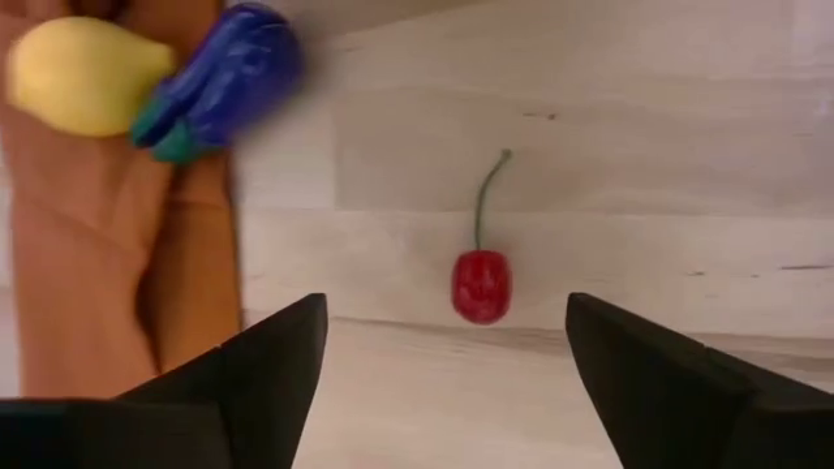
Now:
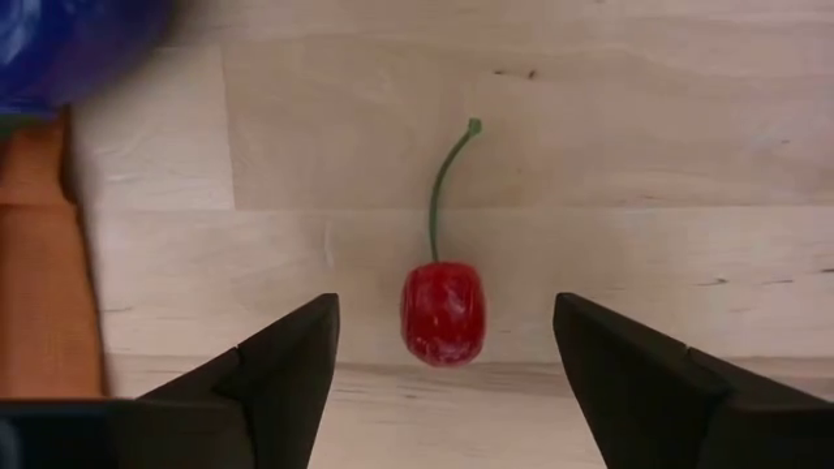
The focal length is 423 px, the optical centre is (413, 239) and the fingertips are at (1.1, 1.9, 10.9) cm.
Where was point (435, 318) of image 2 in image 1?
[473, 290]
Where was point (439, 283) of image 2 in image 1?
[479, 265]
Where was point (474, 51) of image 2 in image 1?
[514, 100]
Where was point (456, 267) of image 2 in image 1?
[491, 254]
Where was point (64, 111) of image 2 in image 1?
[229, 142]
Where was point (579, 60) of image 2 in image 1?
[592, 107]
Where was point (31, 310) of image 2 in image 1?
[199, 276]
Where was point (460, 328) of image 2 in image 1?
[492, 298]
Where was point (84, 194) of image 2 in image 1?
[234, 197]
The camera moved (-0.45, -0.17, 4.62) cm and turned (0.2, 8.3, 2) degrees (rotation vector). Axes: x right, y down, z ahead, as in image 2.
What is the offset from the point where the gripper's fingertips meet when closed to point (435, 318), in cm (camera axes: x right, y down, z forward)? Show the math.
Match in image 1: (473, 290)
Lens distortion: small
Without the rotation = (473, 290) rotated by (-0.2, -8.3, -2) degrees = (413, 290)
Shift in y = 290 - 318 = -28 px
Pixels from centre = 290 - 239 = 51 px
Depth = (focal length × move down - pixels from centre × move ahead) / shift = (423 × (-0.17) - 51 × 4.62) / (-28) = (-71.91 - 235.62) / (-28) = -307.53 / (-28) = 11.0 cm
Right of the camera = (x - centre x) × depth / focal length = (435 - 413) × 11.0 / 423 = 0.6 cm
Down from the camera = (y - centre y) × depth / focal length = (318 - 239) × 11.0 / 423 = 2.1 cm
Offset = (right, down, depth) - fingertips = (0.6, 2.1, 11.0) - (1.1, 1.9, 10.9) = (-0.5, 0.2, 0.1) cm
Would the fingertips close on that exact spot? yes
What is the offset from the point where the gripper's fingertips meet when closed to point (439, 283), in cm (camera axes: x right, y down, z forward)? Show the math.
Match in image 1: (479, 265)
Lens distortion: small
Without the rotation = (479, 265) rotated by (-0.2, -8.3, -2) degrees = (418, 265)
Shift in x = 418 - 439 = -21 px
Pixels from centre = 418 - 413 = 5 px
Depth = (focal length × move right - pixels from centre × move ahead) / shift = (423 × (-0.45) - 5 × 4.62) / (-21) = (-190.35 - 23.1) / (-21) = -213.45 / (-21) = 10.2 cm
Right of the camera = (x - centre x) × depth / focal length = (439 - 413) × 10.2 / 423 = 0.6 cm
Down from the camera = (y - centre y) × depth / focal length = (283 - 239) × 10.2 / 423 = 1.1 cm
Offset = (right, down, depth) - fingertips = (0.6, 1.1, 10.2) - (1.1, 1.9, 10.9) = (-0.5, -0.8, -0.7) cm
Would the fingertips close on that exact spot? maybe
